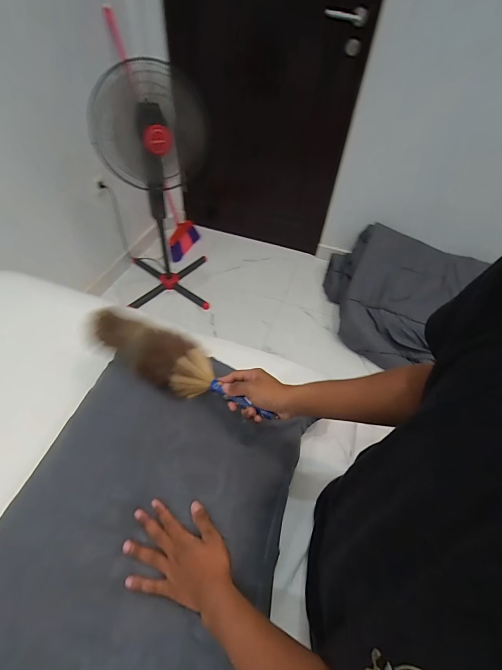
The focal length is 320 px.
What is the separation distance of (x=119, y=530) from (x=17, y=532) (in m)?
0.135

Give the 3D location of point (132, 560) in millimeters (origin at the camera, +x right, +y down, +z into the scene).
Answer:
(-166, 317, 455)

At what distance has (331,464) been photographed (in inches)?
26.74

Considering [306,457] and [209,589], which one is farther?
[306,457]

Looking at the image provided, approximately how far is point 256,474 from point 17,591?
344mm

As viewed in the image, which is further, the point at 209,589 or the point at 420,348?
the point at 420,348

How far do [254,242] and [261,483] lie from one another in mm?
1812

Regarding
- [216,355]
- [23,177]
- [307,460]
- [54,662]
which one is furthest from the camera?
[23,177]

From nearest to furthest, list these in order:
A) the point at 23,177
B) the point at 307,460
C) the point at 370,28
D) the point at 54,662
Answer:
the point at 54,662 < the point at 307,460 < the point at 370,28 < the point at 23,177

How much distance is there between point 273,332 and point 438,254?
977 mm

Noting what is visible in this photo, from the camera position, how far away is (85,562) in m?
0.442

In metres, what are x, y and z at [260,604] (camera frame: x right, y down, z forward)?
(0.014, 0.367, 0.441)

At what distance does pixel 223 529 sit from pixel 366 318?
1.322 m

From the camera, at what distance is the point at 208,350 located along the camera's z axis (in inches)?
29.53

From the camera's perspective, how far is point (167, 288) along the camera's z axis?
1812mm

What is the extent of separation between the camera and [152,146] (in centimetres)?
118.2

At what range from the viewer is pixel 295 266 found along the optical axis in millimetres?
2007

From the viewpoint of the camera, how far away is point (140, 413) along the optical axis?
21.47 inches

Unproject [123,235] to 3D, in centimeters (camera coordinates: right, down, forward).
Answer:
(-69.7, -54.6, 177.3)

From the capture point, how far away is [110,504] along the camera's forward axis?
0.487 m

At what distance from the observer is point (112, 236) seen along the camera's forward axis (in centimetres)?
179.8

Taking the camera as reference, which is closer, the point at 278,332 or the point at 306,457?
the point at 306,457

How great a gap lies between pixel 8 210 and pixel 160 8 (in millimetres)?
1356
